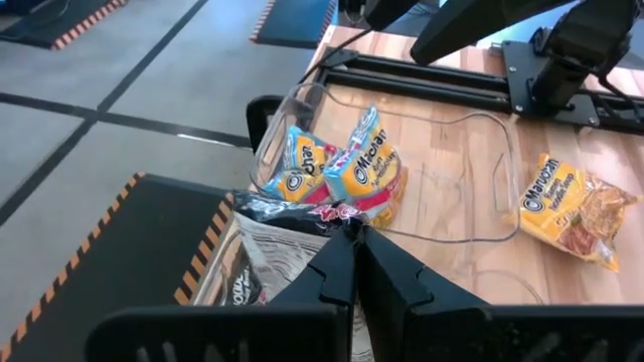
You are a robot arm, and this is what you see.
**Question:** I'd like to know which is nearer the camera: the surface at <289, 45> or the surface at <124, 244>. Tell me briefly.
**Answer:** That would be the surface at <124, 244>.

**Question:** Tell me the depth offset from the surface at <66, 260> to the surface at <115, 32>. Give it in centimetres. Tell me briefly.
**Answer:** The surface at <115, 32> is farther by 96.6 centimetres.

**Question:** How big is the depth gap between the surface at <133, 270> and the surface at <618, 81>? Give it in centimetres. Tell me briefly.
**Answer:** Around 54.6 centimetres, I think.

**Question:** Please tell me the depth of the surface at <432, 125> as seen from the camera. Give it in centimetres. Tell me briefly.
**Answer:** About 51.7 centimetres from the camera.

